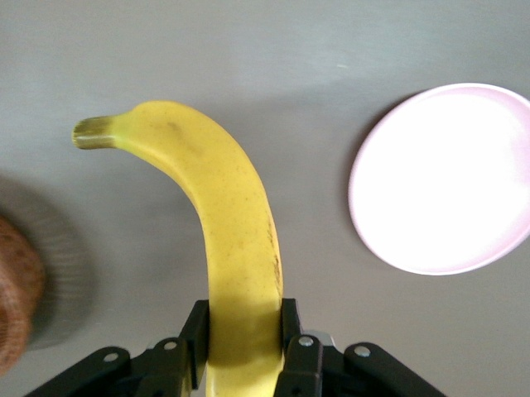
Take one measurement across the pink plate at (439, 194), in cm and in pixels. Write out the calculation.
Actual span ≈ 19.8 cm
Opposite edges: (439, 87), (439, 274)
Span in the image = 274 - 87 = 187 px
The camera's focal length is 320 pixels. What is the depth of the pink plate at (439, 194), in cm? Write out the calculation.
Distance from the camera = focal length × actual span / span in the image = 320 × 19.8 / 187 = 33.9 cm
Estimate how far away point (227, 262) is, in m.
0.140
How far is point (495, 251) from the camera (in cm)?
34.3
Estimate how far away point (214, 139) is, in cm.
15.2
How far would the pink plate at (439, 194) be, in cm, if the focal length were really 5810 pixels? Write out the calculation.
Distance from the camera = focal length × actual span / span in the image = 5810 × 19.8 / 187 = 615.2 cm
